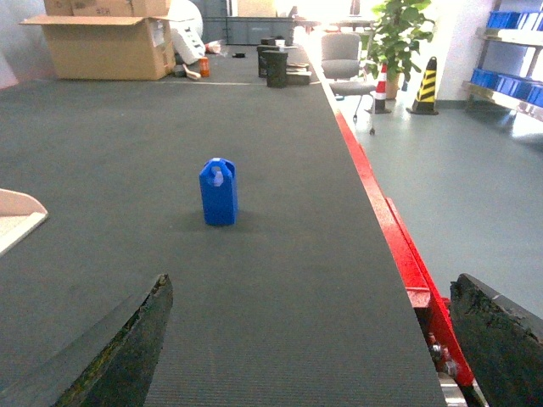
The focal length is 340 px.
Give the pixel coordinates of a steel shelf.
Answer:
[502, 99]

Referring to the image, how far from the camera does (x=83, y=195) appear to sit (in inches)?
23.26

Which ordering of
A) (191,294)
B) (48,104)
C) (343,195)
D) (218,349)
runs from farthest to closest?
(48,104)
(343,195)
(191,294)
(218,349)

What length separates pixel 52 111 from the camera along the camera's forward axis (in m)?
1.056

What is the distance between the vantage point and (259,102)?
1.160 meters

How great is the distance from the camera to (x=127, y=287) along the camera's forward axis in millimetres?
399

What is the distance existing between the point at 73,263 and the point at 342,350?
0.351 meters

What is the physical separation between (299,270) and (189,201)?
0.246 metres

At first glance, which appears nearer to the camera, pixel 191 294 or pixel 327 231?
pixel 191 294

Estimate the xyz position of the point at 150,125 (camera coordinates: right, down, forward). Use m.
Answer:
(-0.357, -0.240, 0.945)

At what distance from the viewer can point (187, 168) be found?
2.278 ft

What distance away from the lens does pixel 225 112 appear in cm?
105.8

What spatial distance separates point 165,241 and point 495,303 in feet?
1.459

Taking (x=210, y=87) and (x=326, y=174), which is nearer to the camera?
(x=326, y=174)

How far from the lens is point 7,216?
52.5 cm

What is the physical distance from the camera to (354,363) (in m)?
0.319

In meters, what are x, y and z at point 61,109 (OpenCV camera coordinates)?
(-0.694, -0.324, 1.076)

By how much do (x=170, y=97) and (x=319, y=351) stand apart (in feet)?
3.738
